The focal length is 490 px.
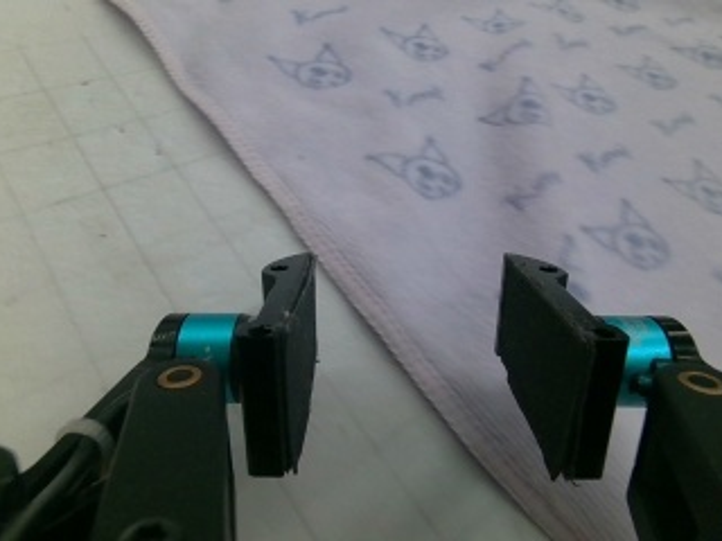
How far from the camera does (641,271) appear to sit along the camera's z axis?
0.157 metres

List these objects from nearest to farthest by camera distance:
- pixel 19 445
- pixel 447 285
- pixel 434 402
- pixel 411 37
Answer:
pixel 19 445 → pixel 434 402 → pixel 447 285 → pixel 411 37

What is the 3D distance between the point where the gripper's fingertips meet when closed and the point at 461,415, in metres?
0.030

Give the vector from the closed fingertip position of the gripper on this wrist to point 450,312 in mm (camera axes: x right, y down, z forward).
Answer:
(14, 4, 18)

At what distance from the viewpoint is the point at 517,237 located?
152 millimetres

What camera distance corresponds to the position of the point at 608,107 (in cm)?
21.5

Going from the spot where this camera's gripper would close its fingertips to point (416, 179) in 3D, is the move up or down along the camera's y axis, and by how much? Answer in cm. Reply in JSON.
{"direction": "up", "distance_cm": 3.7}

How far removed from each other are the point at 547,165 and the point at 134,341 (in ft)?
0.483

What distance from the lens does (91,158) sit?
13.8 centimetres

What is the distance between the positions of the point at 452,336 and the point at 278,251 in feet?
0.168

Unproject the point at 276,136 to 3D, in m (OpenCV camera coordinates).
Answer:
(-0.028, -0.044, 0.160)

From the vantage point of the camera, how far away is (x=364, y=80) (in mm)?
190

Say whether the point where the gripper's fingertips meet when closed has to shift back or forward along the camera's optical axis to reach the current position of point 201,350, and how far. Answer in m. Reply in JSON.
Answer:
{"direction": "back", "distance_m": 0.039}

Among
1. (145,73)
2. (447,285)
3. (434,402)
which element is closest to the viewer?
(434,402)

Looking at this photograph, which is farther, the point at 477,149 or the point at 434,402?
the point at 477,149

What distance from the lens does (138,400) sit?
0.203ft

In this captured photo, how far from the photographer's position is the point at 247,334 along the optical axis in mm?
70

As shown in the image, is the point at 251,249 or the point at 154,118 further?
the point at 154,118

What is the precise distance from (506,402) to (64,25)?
19.1 cm

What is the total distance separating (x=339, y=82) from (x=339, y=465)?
13.9cm

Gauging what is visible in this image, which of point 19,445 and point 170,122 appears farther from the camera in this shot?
point 170,122

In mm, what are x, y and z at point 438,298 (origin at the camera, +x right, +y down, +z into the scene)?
(21, 8, 133)

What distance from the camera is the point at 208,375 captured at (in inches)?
2.65

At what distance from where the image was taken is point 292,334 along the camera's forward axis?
74 millimetres

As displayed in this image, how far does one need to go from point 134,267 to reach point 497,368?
0.307 feet

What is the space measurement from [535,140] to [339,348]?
11.9 centimetres

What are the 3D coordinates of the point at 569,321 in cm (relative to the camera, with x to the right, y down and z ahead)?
(3.2, 0.8, 7.5)
